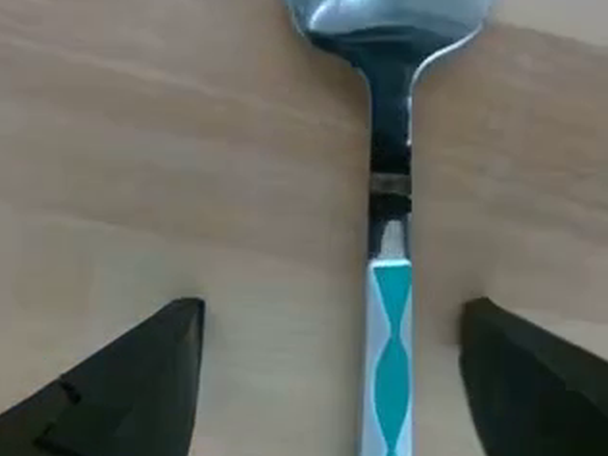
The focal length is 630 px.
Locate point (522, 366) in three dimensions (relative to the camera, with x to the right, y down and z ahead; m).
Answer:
(0.029, 0.018, 0.085)

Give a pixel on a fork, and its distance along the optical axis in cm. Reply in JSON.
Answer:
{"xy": [389, 112], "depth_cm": 9.2}

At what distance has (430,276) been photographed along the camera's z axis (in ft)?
0.347

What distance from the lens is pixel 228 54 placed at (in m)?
0.092

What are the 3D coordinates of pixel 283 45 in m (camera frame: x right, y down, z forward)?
(-0.003, -0.027, 0.091)

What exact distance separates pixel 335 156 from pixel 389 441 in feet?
0.175

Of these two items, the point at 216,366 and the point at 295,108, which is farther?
the point at 216,366

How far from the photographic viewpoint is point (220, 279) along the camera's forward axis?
108 millimetres

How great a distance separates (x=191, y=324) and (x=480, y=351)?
0.146ft

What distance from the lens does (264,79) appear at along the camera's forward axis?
9.3 centimetres

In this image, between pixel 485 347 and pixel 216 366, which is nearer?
pixel 485 347

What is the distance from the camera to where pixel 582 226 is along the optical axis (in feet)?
0.334

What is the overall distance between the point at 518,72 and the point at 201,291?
62 mm

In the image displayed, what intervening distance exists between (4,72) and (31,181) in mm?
18

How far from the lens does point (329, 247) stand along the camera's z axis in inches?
4.13

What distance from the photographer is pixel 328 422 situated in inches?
4.79

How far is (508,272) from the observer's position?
106mm
